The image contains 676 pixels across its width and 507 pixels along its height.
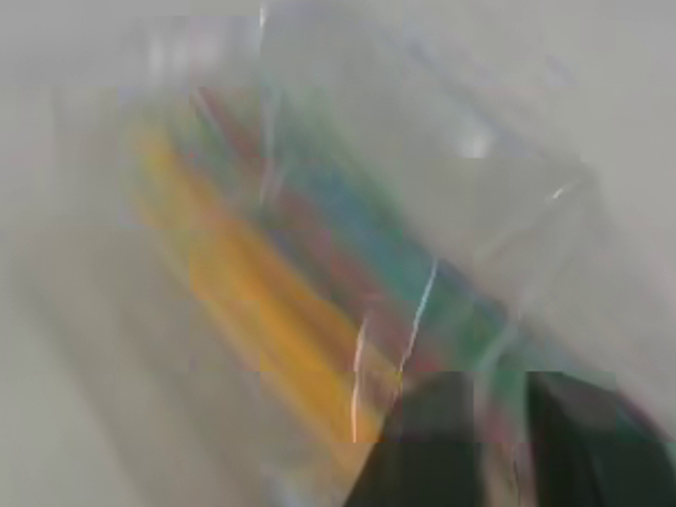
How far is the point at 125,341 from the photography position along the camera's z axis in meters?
0.18

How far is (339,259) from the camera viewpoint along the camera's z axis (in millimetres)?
174

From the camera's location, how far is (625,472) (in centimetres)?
7.0

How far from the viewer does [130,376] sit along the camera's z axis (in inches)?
6.99
